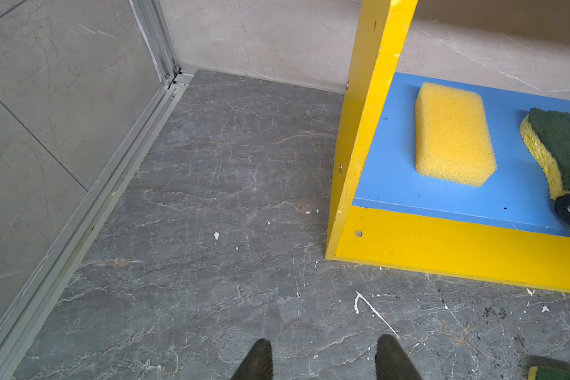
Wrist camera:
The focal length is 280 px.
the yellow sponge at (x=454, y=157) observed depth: 266 millimetres
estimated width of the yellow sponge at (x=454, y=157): 76 millimetres
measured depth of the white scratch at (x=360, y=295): 356 millimetres
